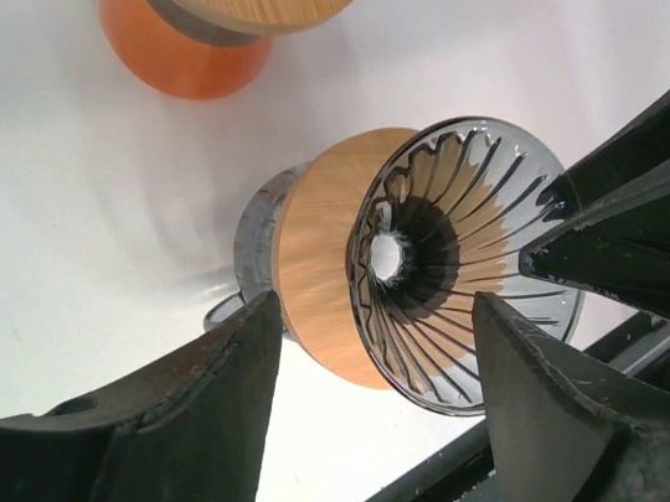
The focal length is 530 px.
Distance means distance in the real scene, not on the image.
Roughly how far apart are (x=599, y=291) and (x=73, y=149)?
0.259 m

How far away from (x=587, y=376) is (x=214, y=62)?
9.23 inches

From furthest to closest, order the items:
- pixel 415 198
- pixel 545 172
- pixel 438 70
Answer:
pixel 438 70
pixel 415 198
pixel 545 172

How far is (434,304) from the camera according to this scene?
24.7cm

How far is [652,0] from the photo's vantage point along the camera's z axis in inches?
18.17

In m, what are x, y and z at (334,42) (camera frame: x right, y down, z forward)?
(0.000, -0.133, 0.338)

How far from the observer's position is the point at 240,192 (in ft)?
1.048

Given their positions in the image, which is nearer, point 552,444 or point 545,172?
point 552,444

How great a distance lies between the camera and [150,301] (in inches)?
11.91

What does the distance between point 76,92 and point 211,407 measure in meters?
0.248

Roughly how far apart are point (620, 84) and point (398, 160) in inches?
14.56

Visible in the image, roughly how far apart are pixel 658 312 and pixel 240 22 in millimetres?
173

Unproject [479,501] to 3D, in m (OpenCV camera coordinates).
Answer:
(0.110, 0.190, 0.397)

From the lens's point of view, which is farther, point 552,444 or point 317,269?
point 317,269

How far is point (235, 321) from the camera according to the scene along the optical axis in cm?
12.0

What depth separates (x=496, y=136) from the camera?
0.194 meters

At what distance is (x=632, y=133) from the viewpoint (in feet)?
0.642

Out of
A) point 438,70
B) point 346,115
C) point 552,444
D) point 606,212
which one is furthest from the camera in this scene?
point 438,70

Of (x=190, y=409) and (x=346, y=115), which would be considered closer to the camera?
(x=190, y=409)

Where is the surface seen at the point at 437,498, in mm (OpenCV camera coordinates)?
(75, 181, 387)

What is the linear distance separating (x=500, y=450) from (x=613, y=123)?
0.422 meters

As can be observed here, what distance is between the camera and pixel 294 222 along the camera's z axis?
8.76 inches

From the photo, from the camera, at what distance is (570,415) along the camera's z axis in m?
0.071
